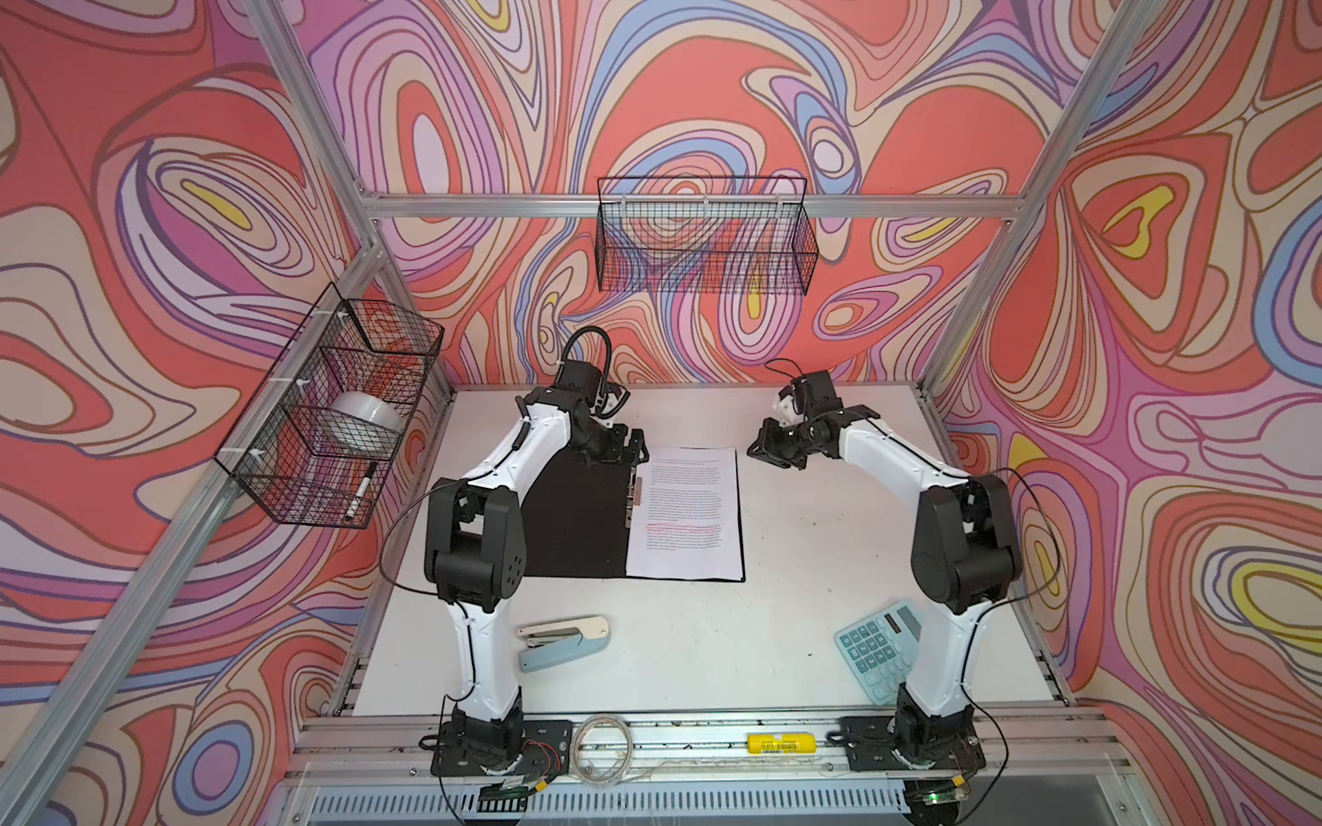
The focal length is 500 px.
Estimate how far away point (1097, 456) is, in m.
0.782
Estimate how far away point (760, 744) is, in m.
0.734
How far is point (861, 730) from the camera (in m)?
0.759
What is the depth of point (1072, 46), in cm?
77.1
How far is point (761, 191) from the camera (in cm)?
93.8
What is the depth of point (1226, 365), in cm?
60.3
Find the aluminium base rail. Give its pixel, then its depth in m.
(1037, 744), 0.764 m
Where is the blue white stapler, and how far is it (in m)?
(560, 640), 0.823 m
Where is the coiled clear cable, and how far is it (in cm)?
(620, 774), 71.5 cm
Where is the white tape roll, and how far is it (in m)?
(367, 405), 0.754 m
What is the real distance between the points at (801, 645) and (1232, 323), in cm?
70.2
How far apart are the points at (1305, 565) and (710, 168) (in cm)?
93.3
